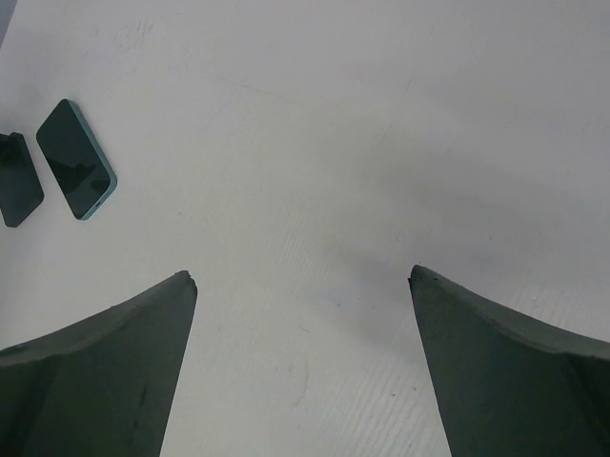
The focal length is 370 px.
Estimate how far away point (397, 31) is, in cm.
30.2
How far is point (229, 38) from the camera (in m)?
0.370
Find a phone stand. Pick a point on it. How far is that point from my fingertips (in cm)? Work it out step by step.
Where the fingertips would meet: at (302, 277), depth: about 14.9 cm
Phone stand: at (22, 194), depth: about 46.4 cm
Forward = object depth - fingertip depth = 46.4 - 14.9 = 31.5 cm
Right of the fingertips: about -35.6 cm
Down from the fingertips: about -6.7 cm
Total distance = sqrt(forward^2 + right^2 + down^2) = sqrt(31.5^2 + (-35.6)^2 + (-6.7)^2) = 48.0 cm
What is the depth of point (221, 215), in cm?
35.0
